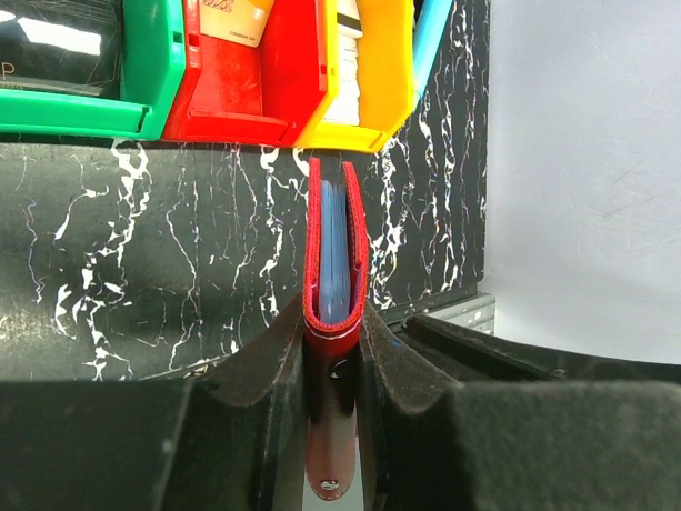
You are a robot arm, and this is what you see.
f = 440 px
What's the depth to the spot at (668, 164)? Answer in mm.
Looks like 564 millimetres.
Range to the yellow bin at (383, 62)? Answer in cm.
It's 44.3 centimetres away.
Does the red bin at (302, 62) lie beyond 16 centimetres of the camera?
Yes
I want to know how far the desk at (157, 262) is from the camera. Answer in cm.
I'd say 34.6 centimetres.
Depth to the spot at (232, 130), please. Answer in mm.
Somewhere near 339 millimetres.
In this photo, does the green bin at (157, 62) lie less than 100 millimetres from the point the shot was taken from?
No
